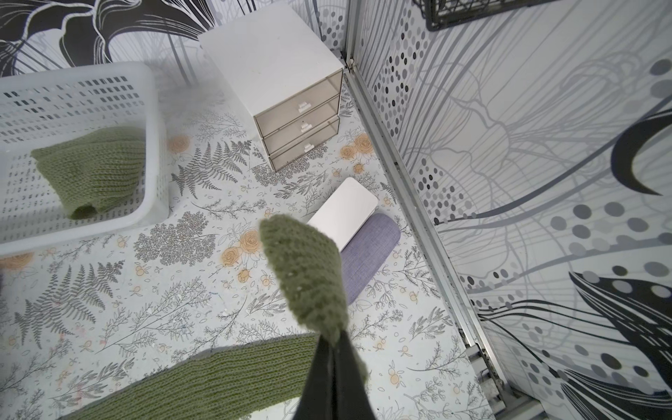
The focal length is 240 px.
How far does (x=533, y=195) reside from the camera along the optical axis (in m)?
0.272

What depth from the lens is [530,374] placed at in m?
0.354

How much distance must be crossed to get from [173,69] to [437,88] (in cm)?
51.3

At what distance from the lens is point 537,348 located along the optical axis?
1.080 feet

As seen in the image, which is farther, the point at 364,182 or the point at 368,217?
the point at 364,182

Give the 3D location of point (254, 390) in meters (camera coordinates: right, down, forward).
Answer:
(-0.114, 0.244, 0.340)

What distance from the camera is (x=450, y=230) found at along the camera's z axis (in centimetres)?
44.2

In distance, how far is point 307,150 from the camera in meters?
0.446

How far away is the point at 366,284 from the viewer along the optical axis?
365 mm

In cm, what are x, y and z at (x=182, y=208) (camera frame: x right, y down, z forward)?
(-26.8, -0.3, 41.9)

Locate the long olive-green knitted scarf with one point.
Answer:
(301, 268)

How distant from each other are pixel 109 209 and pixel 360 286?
419 millimetres

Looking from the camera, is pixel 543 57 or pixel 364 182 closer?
pixel 543 57

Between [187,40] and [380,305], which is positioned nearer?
[380,305]

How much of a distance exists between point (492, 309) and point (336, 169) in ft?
1.161

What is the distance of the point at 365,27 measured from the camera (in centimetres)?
51.2

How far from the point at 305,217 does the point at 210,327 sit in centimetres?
21.8

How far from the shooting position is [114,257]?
1.272ft
